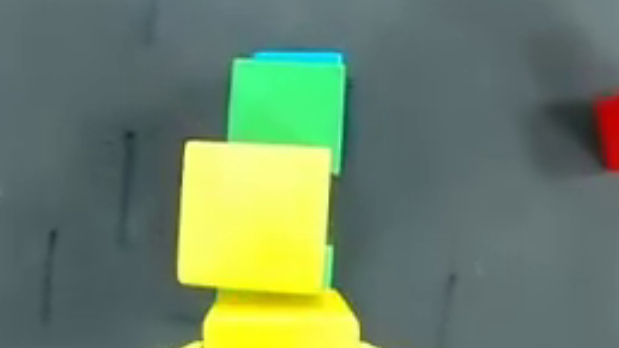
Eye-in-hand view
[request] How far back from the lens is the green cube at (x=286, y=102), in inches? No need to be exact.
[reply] That's 5 in.
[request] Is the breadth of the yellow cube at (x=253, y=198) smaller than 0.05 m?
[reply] Yes
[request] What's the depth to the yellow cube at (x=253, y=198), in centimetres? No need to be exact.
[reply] 10 cm from the camera.
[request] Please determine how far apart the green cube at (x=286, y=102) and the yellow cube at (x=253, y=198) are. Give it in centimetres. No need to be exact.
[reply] Straight line: 4 cm.
